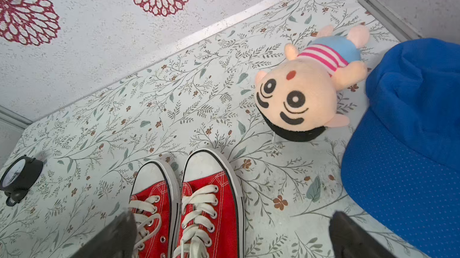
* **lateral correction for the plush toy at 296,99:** right
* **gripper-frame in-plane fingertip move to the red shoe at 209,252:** left: 2.8 centimetres and down: 14.5 centimetres
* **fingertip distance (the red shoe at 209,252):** 16.4 centimetres
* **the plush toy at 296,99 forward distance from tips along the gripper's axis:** 17.1 centimetres
